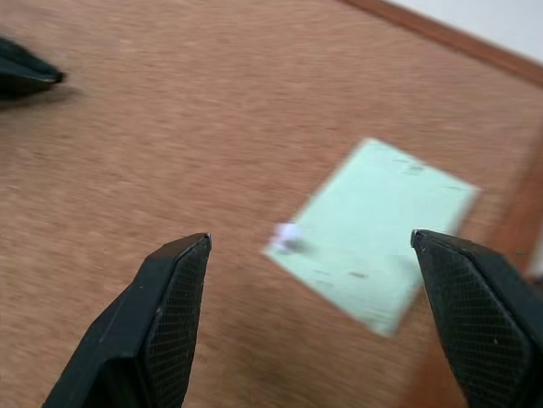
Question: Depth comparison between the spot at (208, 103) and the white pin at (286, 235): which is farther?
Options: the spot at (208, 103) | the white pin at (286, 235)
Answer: the spot at (208, 103)

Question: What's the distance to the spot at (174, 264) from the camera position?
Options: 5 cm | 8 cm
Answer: 8 cm

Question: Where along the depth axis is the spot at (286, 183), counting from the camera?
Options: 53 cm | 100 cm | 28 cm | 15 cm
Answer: 15 cm

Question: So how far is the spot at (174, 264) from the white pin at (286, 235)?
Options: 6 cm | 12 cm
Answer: 6 cm

